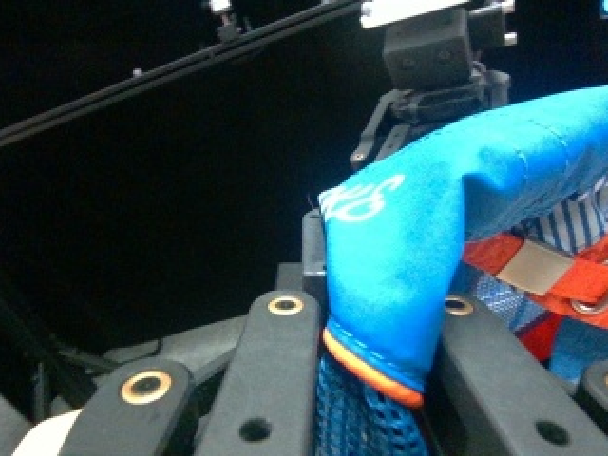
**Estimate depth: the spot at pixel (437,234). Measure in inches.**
About 2.8 in.

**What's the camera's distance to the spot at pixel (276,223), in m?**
About 1.303 m.

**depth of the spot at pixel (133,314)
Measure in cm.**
About 148.3 cm.

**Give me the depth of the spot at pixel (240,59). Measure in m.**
About 1.034 m.

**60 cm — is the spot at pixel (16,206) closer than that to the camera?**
No.

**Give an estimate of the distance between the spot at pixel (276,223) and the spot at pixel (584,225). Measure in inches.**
About 47.1 in.

